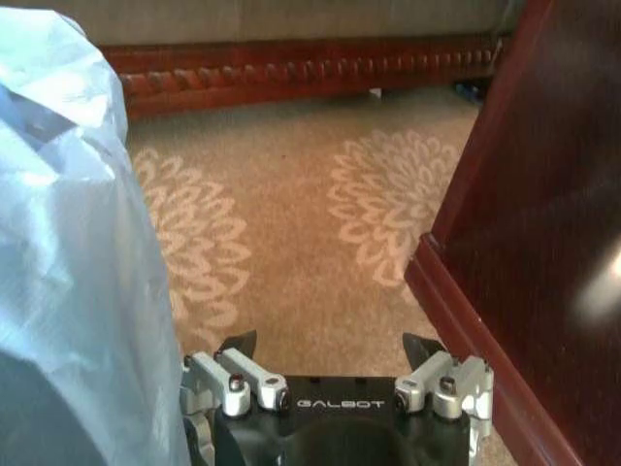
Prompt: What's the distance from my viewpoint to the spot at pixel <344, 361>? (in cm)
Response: 41.9

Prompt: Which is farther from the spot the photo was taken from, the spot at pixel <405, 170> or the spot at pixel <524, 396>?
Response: spot at pixel <405, 170>

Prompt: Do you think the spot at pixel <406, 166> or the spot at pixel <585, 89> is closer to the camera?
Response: spot at pixel <585, 89>

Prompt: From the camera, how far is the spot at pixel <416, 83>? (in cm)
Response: 78.7

